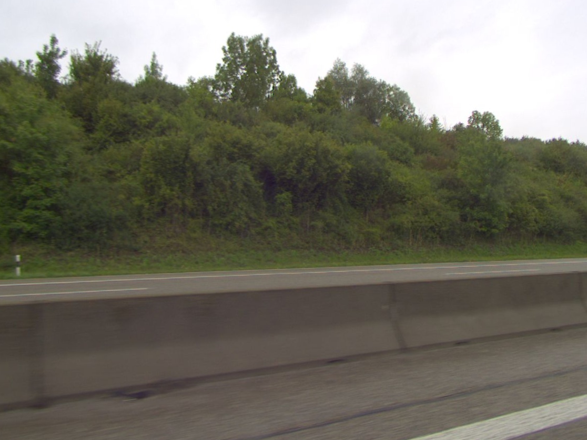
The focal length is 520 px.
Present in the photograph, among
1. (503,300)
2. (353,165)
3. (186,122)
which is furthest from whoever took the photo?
(353,165)

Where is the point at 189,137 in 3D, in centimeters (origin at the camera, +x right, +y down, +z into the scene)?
(-620, -471, 3032)

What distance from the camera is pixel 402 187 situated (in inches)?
1615

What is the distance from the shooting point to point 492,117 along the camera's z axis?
7842 centimetres

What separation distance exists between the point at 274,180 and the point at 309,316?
3004 centimetres

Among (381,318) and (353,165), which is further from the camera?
(353,165)

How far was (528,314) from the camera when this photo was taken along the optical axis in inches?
305

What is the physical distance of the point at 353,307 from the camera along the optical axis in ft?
19.9

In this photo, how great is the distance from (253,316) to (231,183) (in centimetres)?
2668

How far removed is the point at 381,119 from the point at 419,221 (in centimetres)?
2434

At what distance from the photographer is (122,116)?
35668 millimetres

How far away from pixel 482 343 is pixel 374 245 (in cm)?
2886

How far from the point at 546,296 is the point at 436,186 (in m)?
35.7

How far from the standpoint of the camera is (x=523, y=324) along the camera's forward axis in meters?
7.60

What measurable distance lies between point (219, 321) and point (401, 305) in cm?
245

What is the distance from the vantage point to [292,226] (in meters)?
33.9

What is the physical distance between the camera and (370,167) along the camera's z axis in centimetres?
3799

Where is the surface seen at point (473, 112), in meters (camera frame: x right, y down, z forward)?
(26.76, -15.40, 79.47)

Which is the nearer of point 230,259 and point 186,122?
point 230,259

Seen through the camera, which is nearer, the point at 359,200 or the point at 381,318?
the point at 381,318

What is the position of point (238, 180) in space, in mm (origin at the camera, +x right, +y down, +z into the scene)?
(-3362, -2319, 31263)

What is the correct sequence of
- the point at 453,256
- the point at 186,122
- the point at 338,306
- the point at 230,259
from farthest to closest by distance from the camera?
the point at 186,122 > the point at 453,256 > the point at 230,259 > the point at 338,306

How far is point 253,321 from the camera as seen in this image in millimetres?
5401
